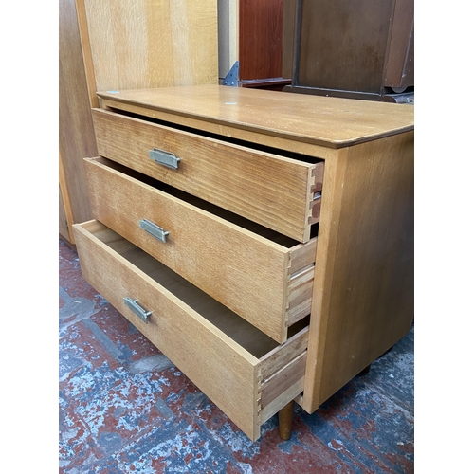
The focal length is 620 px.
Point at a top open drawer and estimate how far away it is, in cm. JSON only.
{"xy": [218, 172], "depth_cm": 136.9}
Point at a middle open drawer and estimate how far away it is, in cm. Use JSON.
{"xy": [209, 246], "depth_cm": 141.4}
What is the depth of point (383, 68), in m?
1.660
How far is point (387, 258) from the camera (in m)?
1.443
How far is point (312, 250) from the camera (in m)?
1.270
